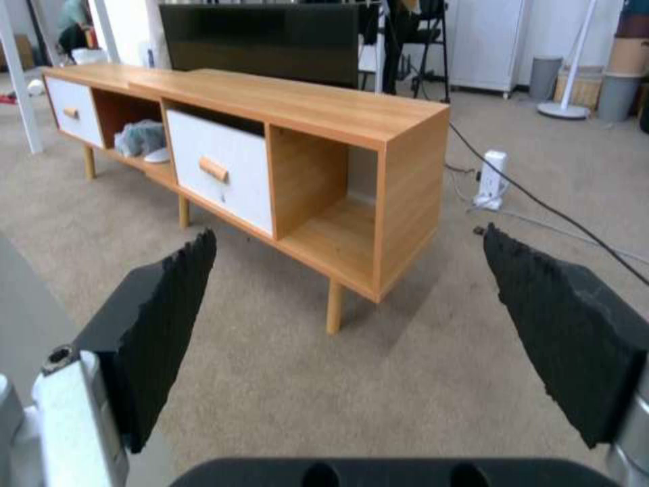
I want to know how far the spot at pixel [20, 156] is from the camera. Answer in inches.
The spot at pixel [20, 156] sits about 71.2 inches away.

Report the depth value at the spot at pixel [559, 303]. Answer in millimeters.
The spot at pixel [559, 303] sits about 86 millimeters away.

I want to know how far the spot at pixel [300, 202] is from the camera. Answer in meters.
It's roughly 0.851 meters from the lens.

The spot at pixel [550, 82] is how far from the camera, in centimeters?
I'd say 280.1 centimeters.

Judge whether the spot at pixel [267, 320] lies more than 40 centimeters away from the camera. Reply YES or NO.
YES

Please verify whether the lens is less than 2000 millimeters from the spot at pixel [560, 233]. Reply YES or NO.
YES

